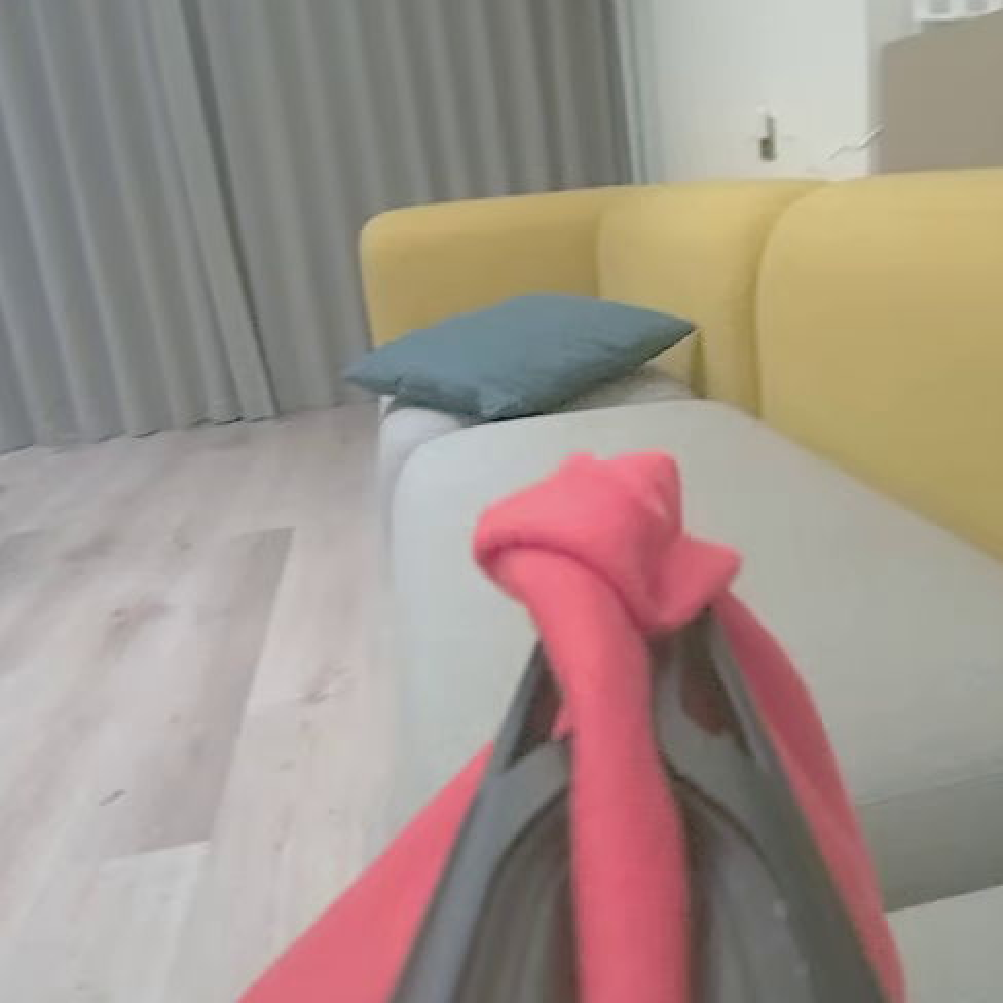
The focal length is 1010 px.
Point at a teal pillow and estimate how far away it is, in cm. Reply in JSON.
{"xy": [518, 356], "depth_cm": 168.0}
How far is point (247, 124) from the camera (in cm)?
331.8
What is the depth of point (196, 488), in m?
2.77
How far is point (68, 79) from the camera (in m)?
3.16
